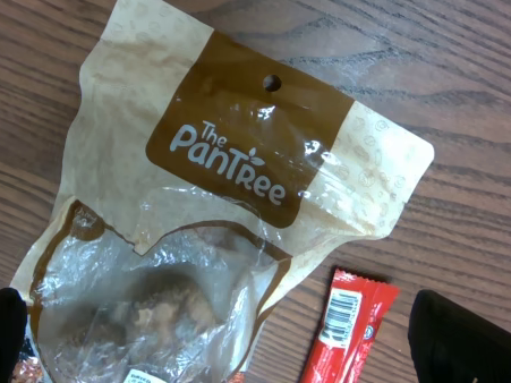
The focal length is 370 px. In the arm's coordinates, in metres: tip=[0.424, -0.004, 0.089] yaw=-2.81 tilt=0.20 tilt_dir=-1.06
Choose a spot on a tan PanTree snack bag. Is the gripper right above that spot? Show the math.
Tan PanTree snack bag: at (236, 169)
Going straight down, the gripper lands at: (216, 218)
Offset right in the image ~ 0.007 m
Offset up in the image ~ 0.022 m
Image right, in the arm's axes = (cos(yaw), sin(yaw)) = (cos(-2.81), sin(-2.81)) = (-0.946, -0.326)
Image up, in the arm's axes = (-sin(yaw), cos(yaw)) = (0.326, -0.946)
Move = offset right * image right + offset up * image up = 0.007 * (-0.946, -0.326) + 0.022 * (0.326, -0.946) = (0.001, -0.023) m
Target = tip + move = (0.424, -0.004) + (0.001, -0.023) = (0.425, -0.027) m
Distance to move = sqrt(0.001**2 + (-0.023)**2) = 0.023 m
Lined up (within 0.02 m)? 0.023 >= 0.02, so no
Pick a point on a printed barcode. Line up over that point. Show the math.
Printed barcode: at (343, 304)
Going straight down, the gripper lands at: (216, 218)
Offset right in the image ~ 0.066 m
Offset up in the image ~ -0.052 m
Image right, in the arm's axes = (cos(yaw), sin(yaw)) = (cos(-2.81), sin(-2.81)) = (-0.946, -0.326)
Image up, in the arm's axes = (-sin(yaw), cos(yaw)) = (0.326, -0.946)
Move = offset right * image right + offset up * image up = 0.066 * (-0.946, -0.326) + (-0.052) * (0.326, -0.946) = (-0.079, 0.028) m
Target = tip + move = (0.424, -0.004) + (-0.079, 0.028) = (0.345, 0.024) m
Distance to move = sqrt((-0.079)**2 + 0.028**2) = 0.084 m
Lined up before the move (within 0.02 m)? 0.084 >= 0.02, so no
